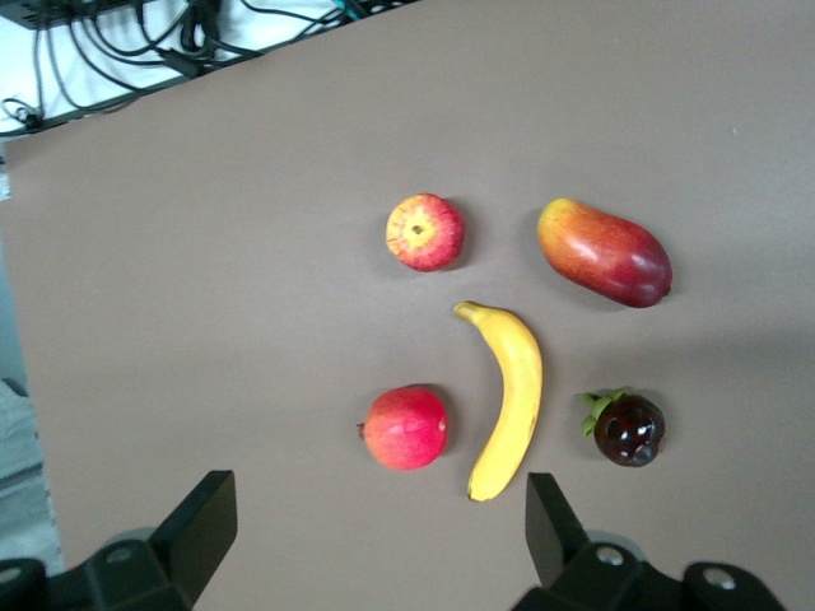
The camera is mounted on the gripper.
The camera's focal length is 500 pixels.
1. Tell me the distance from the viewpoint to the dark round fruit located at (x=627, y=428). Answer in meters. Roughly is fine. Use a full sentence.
The camera sees the dark round fruit located at (x=627, y=428) at a depth of 0.40m.
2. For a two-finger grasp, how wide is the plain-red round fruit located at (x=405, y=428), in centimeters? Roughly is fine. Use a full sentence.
The physical width of the plain-red round fruit located at (x=405, y=428) comes out to 8cm.
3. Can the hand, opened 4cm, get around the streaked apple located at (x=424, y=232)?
Nope.
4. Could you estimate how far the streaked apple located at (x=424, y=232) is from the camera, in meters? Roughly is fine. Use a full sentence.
The distance from the camera to the streaked apple located at (x=424, y=232) is 0.43m.
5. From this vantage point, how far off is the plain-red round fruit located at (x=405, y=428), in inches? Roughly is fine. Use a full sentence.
Seen from the camera, the plain-red round fruit located at (x=405, y=428) lies at a depth of 17in.
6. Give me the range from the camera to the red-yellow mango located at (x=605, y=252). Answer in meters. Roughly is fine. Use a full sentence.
Relative to the camera, the red-yellow mango located at (x=605, y=252) sits at a depth of 0.39m.
